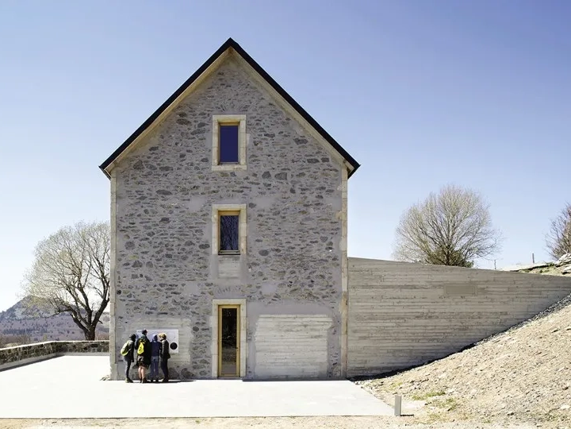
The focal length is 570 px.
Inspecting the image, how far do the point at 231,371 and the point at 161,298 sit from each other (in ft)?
9.63

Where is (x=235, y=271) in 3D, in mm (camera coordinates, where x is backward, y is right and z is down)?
(-16665, -1450, 1659)

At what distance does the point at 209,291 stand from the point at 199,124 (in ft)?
16.4

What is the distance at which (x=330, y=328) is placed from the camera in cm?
1648

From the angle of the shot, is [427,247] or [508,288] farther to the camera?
[427,247]

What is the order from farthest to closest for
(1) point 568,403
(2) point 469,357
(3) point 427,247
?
(3) point 427,247
(2) point 469,357
(1) point 568,403

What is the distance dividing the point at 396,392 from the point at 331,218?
5407mm

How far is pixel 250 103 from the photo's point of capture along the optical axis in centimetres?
1727

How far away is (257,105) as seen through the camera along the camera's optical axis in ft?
56.6

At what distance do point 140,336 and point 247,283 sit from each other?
3.42 m

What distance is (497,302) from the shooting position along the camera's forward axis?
657 inches

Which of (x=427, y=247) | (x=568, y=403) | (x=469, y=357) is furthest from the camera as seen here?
(x=427, y=247)

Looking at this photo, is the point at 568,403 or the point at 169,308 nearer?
the point at 568,403

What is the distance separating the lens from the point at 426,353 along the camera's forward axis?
16.4 m

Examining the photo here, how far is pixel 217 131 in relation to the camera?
1722cm

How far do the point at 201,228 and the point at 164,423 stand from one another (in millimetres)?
6994

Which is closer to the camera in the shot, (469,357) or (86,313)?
(469,357)

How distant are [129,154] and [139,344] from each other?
5597 millimetres

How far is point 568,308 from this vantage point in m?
15.7

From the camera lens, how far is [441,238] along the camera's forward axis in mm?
38373

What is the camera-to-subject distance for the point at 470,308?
655 inches

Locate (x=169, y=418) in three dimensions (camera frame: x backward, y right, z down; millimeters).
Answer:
(-11224, -2286, 4002)

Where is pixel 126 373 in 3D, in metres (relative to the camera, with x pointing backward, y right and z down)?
(-16.20, -4.51, 4.51)
